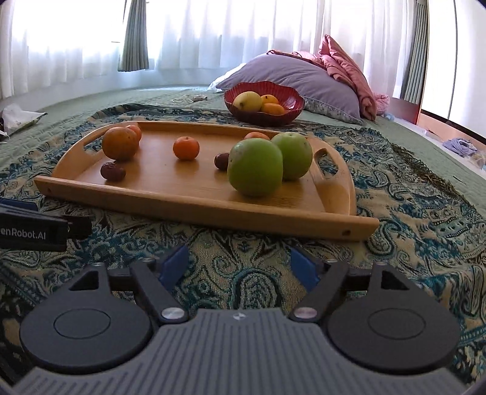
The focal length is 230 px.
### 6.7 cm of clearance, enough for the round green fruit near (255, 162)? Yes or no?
Yes

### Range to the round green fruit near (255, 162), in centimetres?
20 cm

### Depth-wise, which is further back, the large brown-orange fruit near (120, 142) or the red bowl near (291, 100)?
The red bowl

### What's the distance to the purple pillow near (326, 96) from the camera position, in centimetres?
81 cm

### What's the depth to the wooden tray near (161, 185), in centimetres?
24 cm

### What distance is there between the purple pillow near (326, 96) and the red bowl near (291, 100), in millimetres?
327 mm

